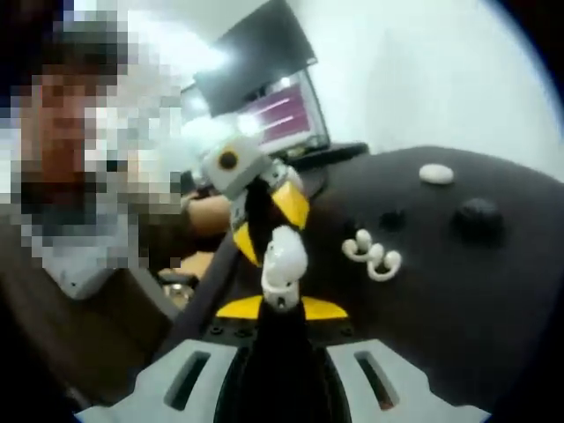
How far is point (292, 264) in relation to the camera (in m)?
0.10

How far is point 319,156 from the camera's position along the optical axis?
4.186 feet

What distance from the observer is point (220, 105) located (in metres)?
0.78

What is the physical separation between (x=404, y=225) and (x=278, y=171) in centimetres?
14.7

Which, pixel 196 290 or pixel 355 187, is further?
pixel 355 187

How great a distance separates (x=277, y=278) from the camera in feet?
0.32

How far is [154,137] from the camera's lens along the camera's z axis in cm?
214.1

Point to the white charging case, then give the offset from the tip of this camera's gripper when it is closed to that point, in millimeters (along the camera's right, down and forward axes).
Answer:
(282,264), offset (-11, -27, -29)

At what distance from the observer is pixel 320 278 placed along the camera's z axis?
0.458 feet

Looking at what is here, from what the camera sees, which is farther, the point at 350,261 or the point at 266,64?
the point at 266,64

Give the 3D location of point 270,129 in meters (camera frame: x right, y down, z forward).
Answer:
(-0.054, -0.367, 0.763)

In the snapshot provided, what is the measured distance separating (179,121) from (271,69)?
2307 mm

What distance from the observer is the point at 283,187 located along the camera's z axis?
0.15 m

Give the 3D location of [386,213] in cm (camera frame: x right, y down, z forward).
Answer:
(11.7, 0.1, 18.7)

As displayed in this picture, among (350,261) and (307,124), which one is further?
(307,124)

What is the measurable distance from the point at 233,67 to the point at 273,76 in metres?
0.22

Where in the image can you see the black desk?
(458,291)

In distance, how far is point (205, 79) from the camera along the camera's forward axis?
718 millimetres

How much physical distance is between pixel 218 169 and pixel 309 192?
0.692ft
